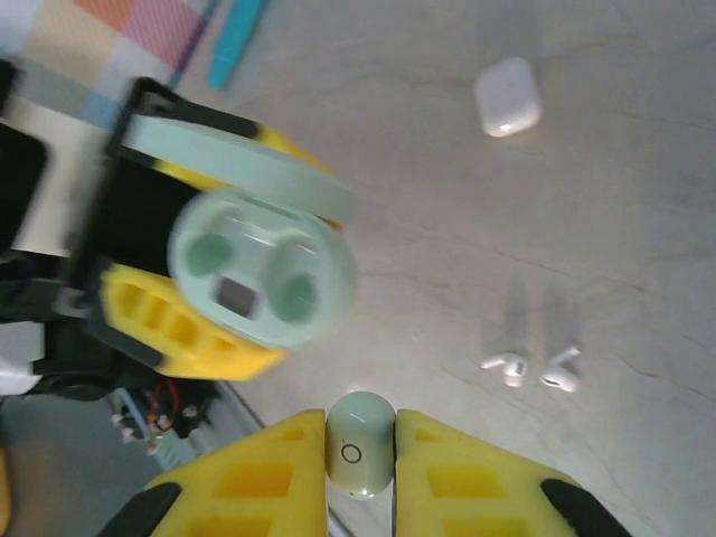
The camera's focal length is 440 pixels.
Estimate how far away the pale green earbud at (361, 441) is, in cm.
8.7
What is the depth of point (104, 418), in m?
0.571
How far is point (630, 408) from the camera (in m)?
0.273
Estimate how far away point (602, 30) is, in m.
0.326
